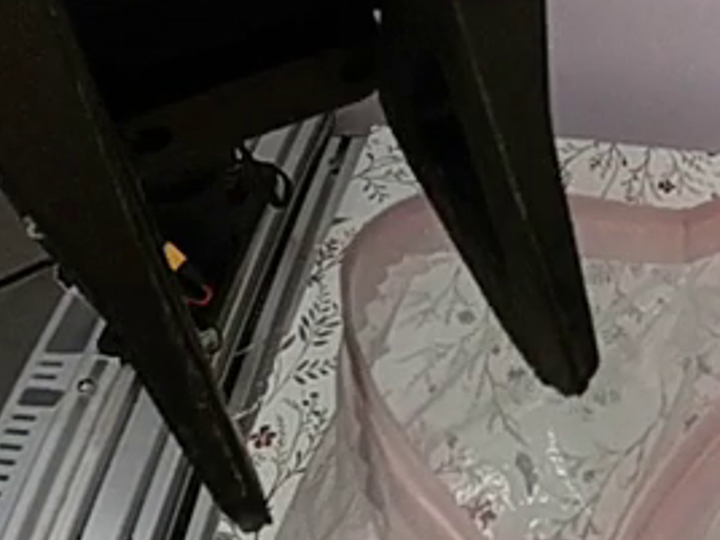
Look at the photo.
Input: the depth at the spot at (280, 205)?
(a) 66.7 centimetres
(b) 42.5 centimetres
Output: (a) 66.7 centimetres
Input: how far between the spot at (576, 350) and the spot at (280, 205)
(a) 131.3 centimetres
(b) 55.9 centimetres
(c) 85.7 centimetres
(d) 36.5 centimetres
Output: (b) 55.9 centimetres
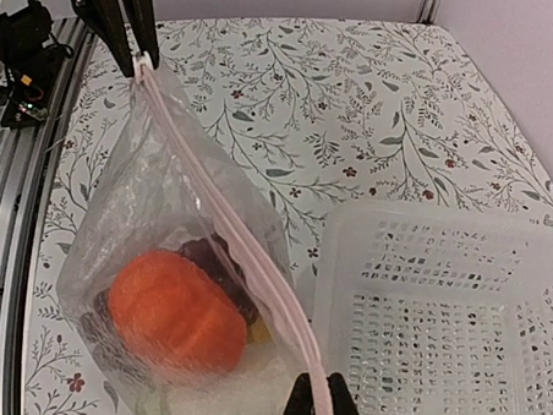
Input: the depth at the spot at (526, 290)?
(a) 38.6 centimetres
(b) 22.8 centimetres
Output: (a) 38.6 centimetres
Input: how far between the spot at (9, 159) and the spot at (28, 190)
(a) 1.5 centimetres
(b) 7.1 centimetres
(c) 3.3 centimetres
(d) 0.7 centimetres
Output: (b) 7.1 centimetres
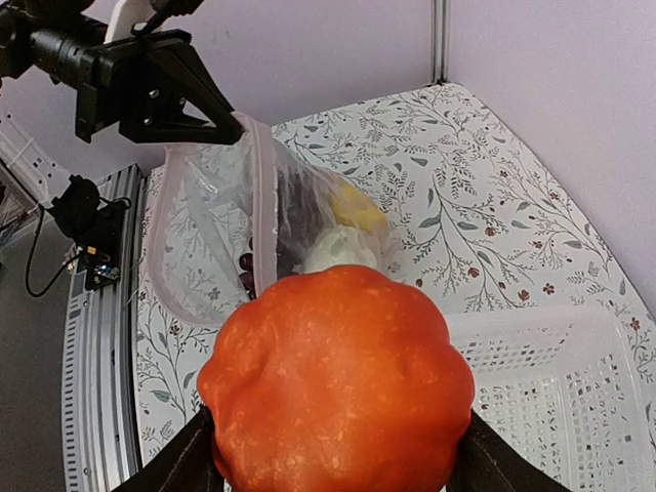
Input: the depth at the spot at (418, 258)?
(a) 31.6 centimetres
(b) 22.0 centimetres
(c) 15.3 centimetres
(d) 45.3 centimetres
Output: (d) 45.3 centimetres
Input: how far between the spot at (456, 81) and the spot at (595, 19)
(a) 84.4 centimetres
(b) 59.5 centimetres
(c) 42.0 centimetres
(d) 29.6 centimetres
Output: (c) 42.0 centimetres
